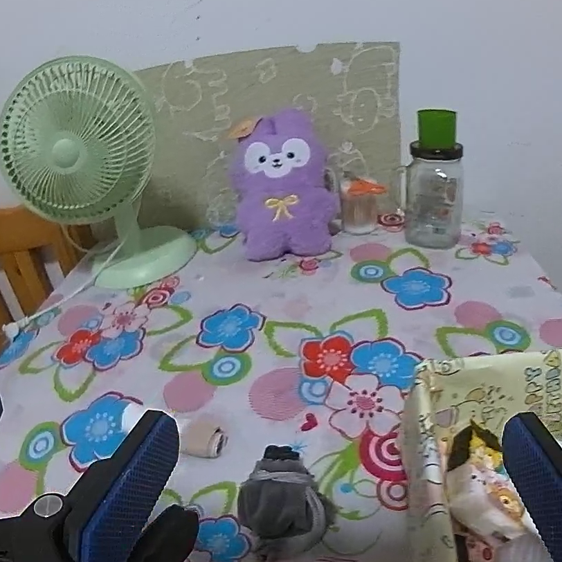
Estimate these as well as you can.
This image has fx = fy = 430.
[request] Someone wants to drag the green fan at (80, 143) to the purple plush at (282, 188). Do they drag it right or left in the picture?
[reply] Right
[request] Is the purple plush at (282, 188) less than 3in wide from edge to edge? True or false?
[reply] False
